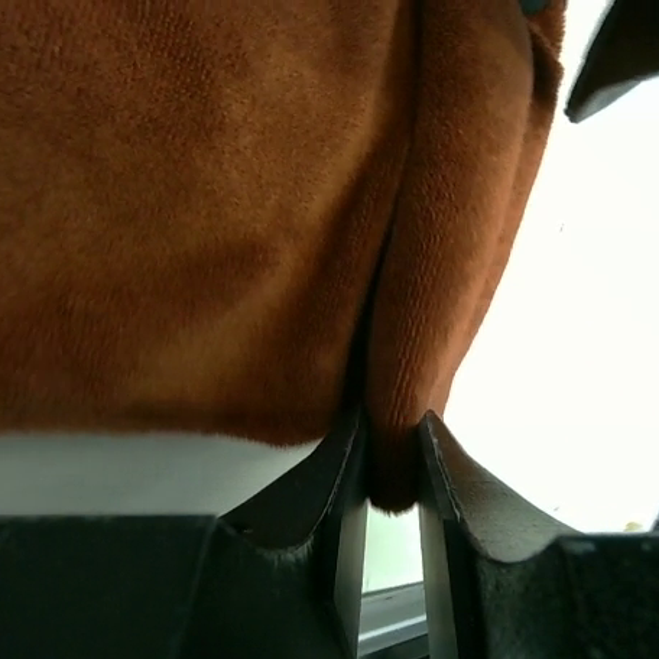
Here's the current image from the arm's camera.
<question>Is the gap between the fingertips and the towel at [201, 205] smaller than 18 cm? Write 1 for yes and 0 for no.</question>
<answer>1</answer>
